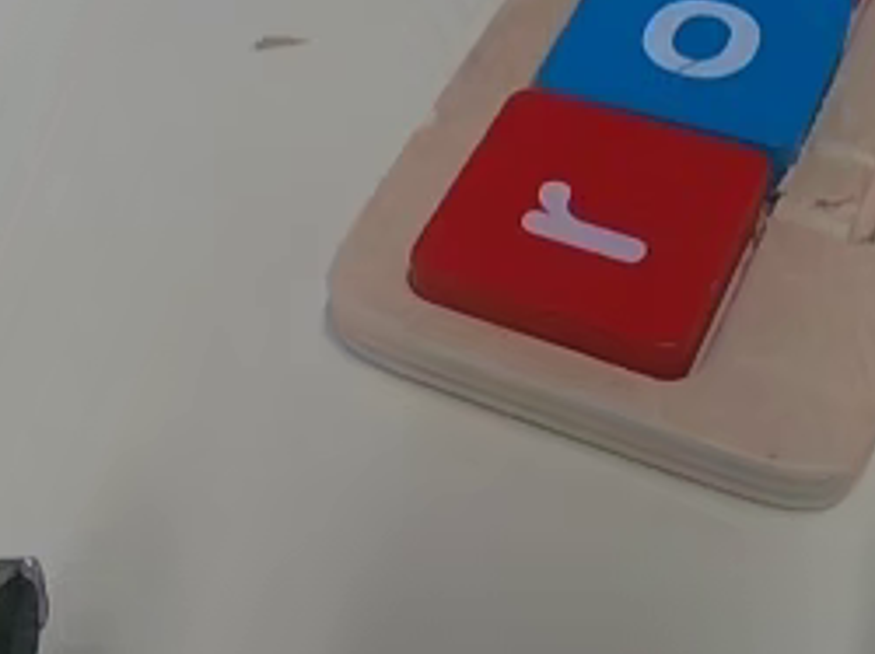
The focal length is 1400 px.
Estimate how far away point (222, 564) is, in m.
0.144
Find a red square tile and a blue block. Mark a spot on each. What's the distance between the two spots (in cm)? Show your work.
Red square tile: at (593, 229), depth ≈ 14.9 cm
Blue block: at (694, 36), depth ≈ 16.6 cm
Difference in the image plane ≈ 3.0 cm
Depth difference = 16.6 - 14.9 = 1.7 cm
Distance = √(difference in the image plane² + depth difference²) = √(3.0² + 1.7²) = 3.4 cm
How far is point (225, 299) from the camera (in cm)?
16.4
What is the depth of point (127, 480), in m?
0.151
